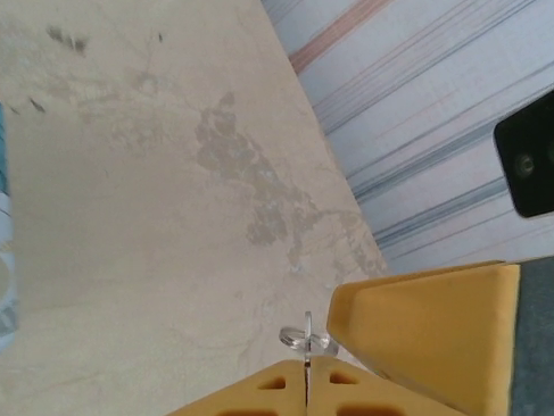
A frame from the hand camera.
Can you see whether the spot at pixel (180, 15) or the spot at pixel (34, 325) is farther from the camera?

Farther: the spot at pixel (180, 15)

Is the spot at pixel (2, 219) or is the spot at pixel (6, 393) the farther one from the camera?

Looks like the spot at pixel (6, 393).

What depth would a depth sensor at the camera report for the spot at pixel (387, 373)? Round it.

The spot at pixel (387, 373) sits about 10 cm away.

